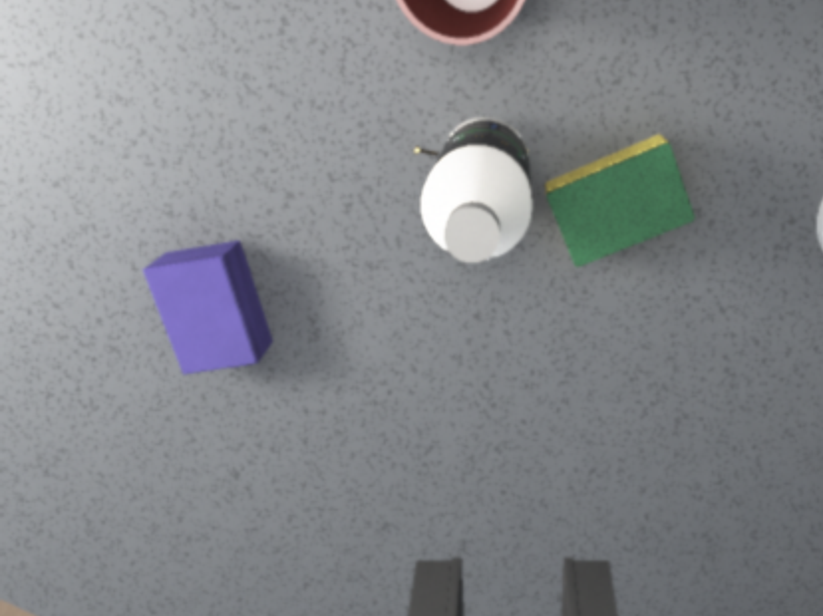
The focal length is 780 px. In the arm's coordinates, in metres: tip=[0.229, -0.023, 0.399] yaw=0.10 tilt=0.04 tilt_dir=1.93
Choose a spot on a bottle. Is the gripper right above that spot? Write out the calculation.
Bottle: pixel (480, 191)
Spot straight below the gripper: (517, 196)
Error right in the image ~ -0.020 m
Error up in the image ~ 0.007 m
Image right, in the arm's axes = (cos(yaw), sin(yaw)) = (cos(0.10), sin(0.10)) = (0.995, 0.100)
Image up, in the arm's axes = (-sin(yaw), cos(yaw)) = (-0.100, 0.995)
Move = error right * image right + error up * image up = -0.020 * (0.995, 0.100) + 0.007 * (-0.100, 0.995) = (-0.021, 0.005) m
New position = tip + move = (0.229, -0.023) + (-0.021, 0.005) = (0.208, -0.018) m
Length of the move = sqrt((-0.021)**2 + 0.005**2) = 0.022 m
Lined up (within 0.02 m)? 0.022 >= 0.02, so no
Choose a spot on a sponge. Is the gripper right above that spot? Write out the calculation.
Sponge: pixel (619, 201)
Spot straight below the gripper: (517, 196)
Error right in the image ~ 0.072 m
Error up in the image ~ -0.030 m
Image right, in the arm's axes = (cos(yaw), sin(yaw)) = (cos(0.10), sin(0.10)) = (0.995, 0.100)
Image up, in the arm's axes = (-sin(yaw), cos(yaw)) = (-0.100, 0.995)
Move = error right * image right + error up * image up = 0.072 * (0.995, 0.100) + (-0.030) * (-0.100, 0.995) = (0.075, -0.023) m
New position = tip + move = (0.229, -0.023) + (0.075, -0.023) = (0.304, -0.046) m
Length of the move = sqrt(0.075**2 + (-0.023)**2) = 0.078 m
Lined up (within 0.02 m)? 0.078 >= 0.02, so no
